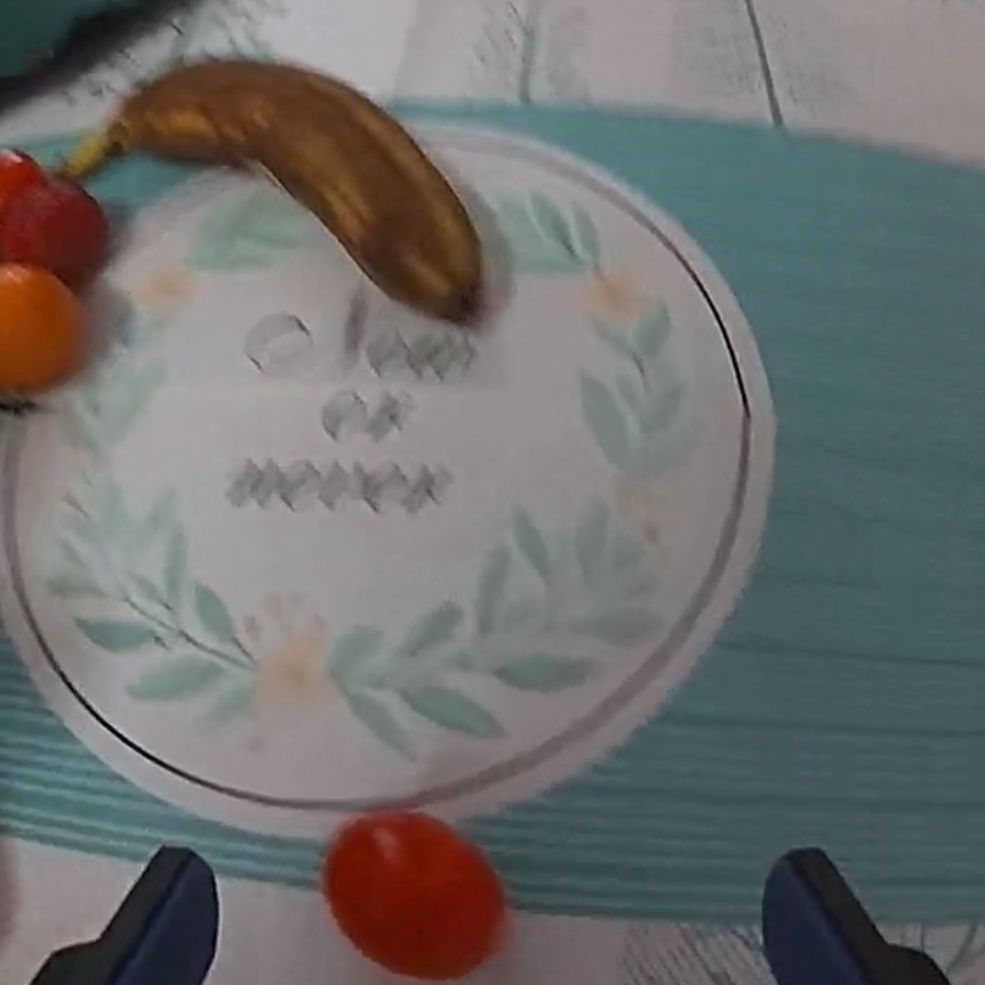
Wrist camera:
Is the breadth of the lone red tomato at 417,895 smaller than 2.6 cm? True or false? false
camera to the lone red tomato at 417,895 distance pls 6.1 in
